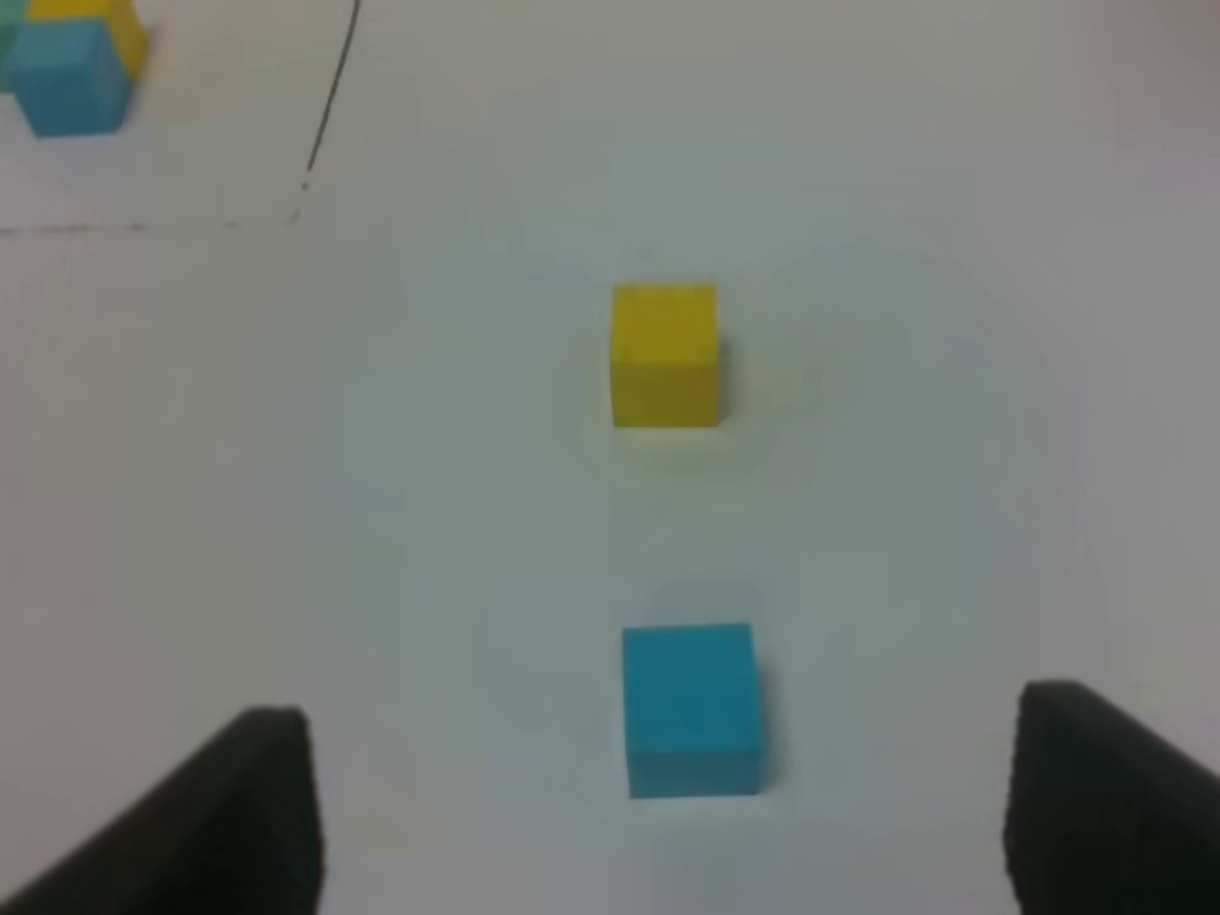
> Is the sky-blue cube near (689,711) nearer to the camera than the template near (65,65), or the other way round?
the sky-blue cube
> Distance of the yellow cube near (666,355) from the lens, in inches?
around 17 inches
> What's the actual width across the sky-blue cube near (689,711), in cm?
around 4 centimeters
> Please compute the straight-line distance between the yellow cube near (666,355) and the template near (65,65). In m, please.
around 0.34 meters
